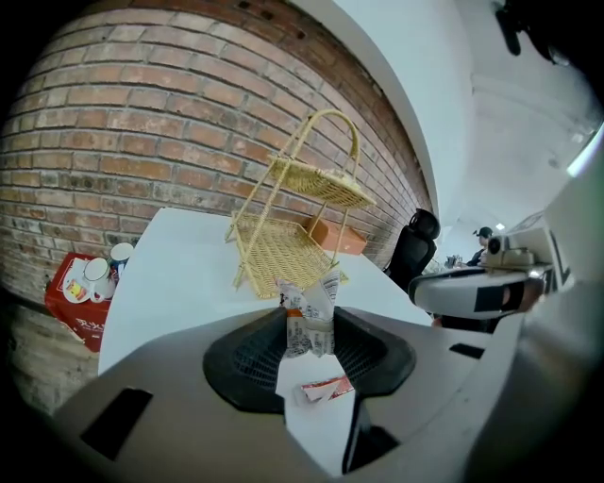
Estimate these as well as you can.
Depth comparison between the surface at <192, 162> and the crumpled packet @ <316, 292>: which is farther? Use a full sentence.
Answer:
For the surface at <192, 162> versus the crumpled packet @ <316, 292>, the deeper object is the surface at <192, 162>.
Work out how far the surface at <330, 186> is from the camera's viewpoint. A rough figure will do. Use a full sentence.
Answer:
The surface at <330, 186> lies at roughly 18 centimeters from the camera.
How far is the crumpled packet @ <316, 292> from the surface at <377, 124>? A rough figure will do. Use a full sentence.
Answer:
The estimated distance from the surface at <377, 124> to the crumpled packet @ <316, 292> is 75 centimeters.
